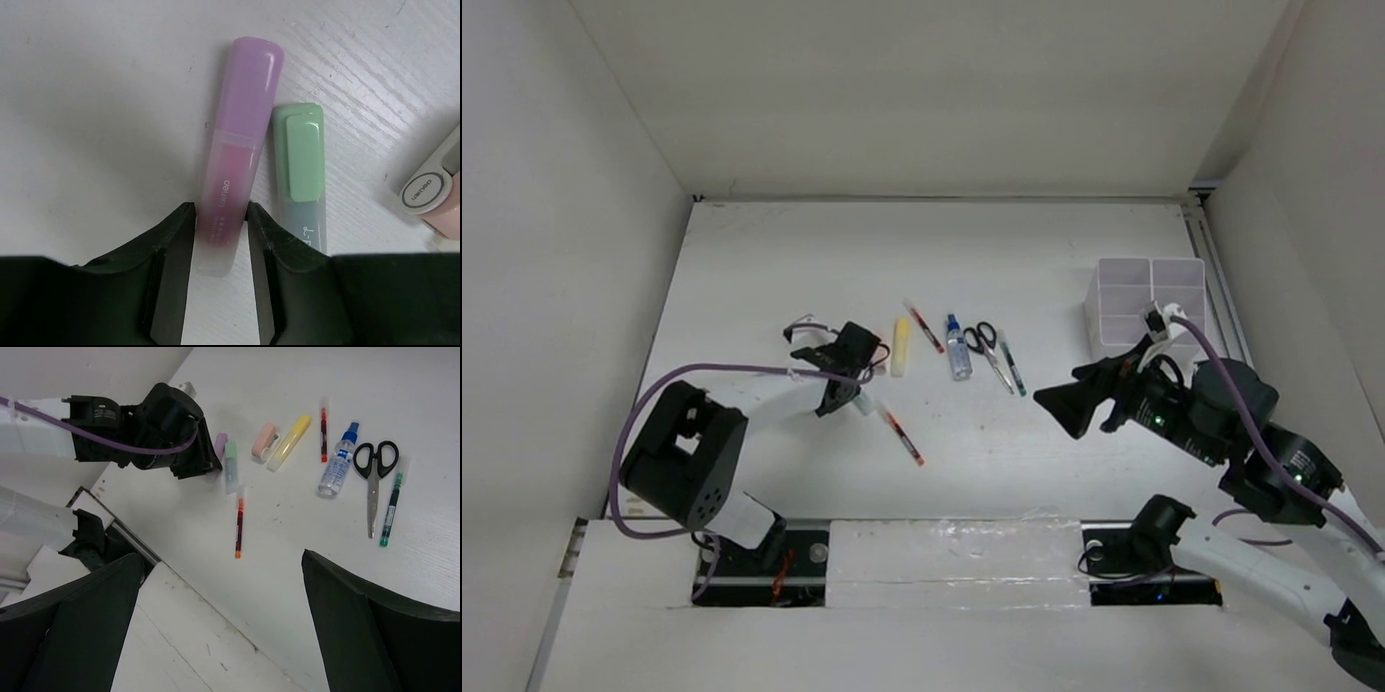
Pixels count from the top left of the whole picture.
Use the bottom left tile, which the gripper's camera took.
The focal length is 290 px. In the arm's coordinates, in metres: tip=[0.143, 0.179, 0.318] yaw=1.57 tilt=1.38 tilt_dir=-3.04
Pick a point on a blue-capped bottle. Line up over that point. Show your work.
Blue-capped bottle: at (338, 462)
Where the gripper would land: (329, 625)
Gap right in the picture ≈ 0.058 m
Gap up in the picture ≈ 0.231 m
Picture right, in the arm's axes = (cos(yaw), sin(yaw)) = (cos(1.57), sin(1.57)) = (0.001, 1.000)
Picture up, in the arm's axes = (-sin(yaw), cos(yaw)) = (-1.000, 0.001)
Move = gap right × picture right + gap up × picture up = 0.058 × (0.001, 1.000) + 0.231 × (-1.000, 0.001) = (-0.231, 0.058) m
Target = tip + move = (0.143, 0.179) + (-0.231, 0.058) = (-0.088, 0.237) m
Distance to move = √((-0.231)² + 0.058²) = 0.238 m
Lined up before the move (within 0.02 m)? 0.238 ≥ 0.02, so no
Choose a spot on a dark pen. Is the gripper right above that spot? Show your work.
Dark pen: at (389, 512)
Where the gripper would land: (329, 625)
Gap right in the picture ≈ 0.109 m
Gap up in the picture ≈ 0.142 m
Picture right, in the arm's axes = (cos(yaw), sin(yaw)) = (cos(1.57), sin(1.57)) = (0.001, 1.000)
Picture up, in the arm's axes = (-sin(yaw), cos(yaw)) = (-1.000, 0.001)
Move = gap right × picture right + gap up × picture up = 0.109 × (0.001, 1.000) + 0.142 × (-1.000, 0.001) = (-0.142, 0.109) m
Target = tip + move = (0.143, 0.179) + (-0.142, 0.109) = (0.001, 0.288) m
Distance to move = √((-0.142)² + 0.109²) = 0.179 m
Lined up (within 0.02 m)? 0.179 ≥ 0.02, so no
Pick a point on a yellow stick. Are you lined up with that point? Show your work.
Yellow stick: at (290, 442)
Where the gripper would land: (329, 625)
Gap right in the picture ≈ -0.014 m
Gap up in the picture ≈ 0.314 m
Picture right, in the arm's axes = (cos(yaw), sin(yaw)) = (cos(1.57), sin(1.57)) = (0.001, 1.000)
Picture up, in the arm's axes = (-sin(yaw), cos(yaw)) = (-1.000, 0.001)
Move = gap right × picture right + gap up × picture up = -0.014 × (0.001, 1.000) + 0.314 × (-1.000, 0.001) = (-0.314, -0.014) m
Target = tip + move = (0.143, 0.179) + (-0.314, -0.014) = (-0.171, 0.165) m
Distance to move = √((-0.314)² + (-0.014)²) = 0.314 m
Lined up (within 0.02 m)? 0.314 ≥ 0.02, so no
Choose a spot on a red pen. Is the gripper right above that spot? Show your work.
Red pen: at (239, 523)
Where the gripper would land: (329, 625)
Gap right in the picture ≈ -0.127 m
Gap up in the picture ≈ 0.183 m
Picture right, in the arm's axes = (cos(yaw), sin(yaw)) = (cos(1.57), sin(1.57)) = (0.001, 1.000)
Picture up, in the arm's axes = (-sin(yaw), cos(yaw)) = (-1.000, 0.001)
Move = gap right × picture right + gap up × picture up = -0.127 × (0.001, 1.000) + 0.183 × (-1.000, 0.001) = (-0.183, -0.127) m
Target = tip + move = (0.143, 0.179) + (-0.183, -0.127) = (-0.040, 0.052) m
Distance to move = √((-0.183)² + (-0.127)²) = 0.223 m
Lined up (within 0.02 m)? 0.223 ≥ 0.02, so no
